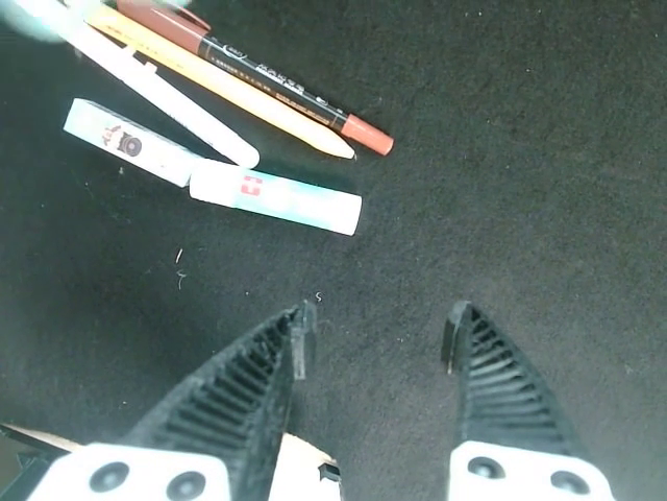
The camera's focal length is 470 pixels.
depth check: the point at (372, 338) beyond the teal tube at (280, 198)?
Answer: Yes.
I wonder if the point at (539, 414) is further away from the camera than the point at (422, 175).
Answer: No.
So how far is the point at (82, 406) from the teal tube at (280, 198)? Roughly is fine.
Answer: That's roughly 163 mm.
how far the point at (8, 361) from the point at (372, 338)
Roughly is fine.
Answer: Best guess: 199 mm.
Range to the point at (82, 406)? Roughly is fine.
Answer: Estimated at 262 mm.
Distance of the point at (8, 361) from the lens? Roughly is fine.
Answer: Roughly 255 mm.
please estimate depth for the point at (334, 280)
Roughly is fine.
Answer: The camera is 257 mm from the point at (334, 280).
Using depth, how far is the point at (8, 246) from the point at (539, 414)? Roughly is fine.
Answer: About 263 mm.
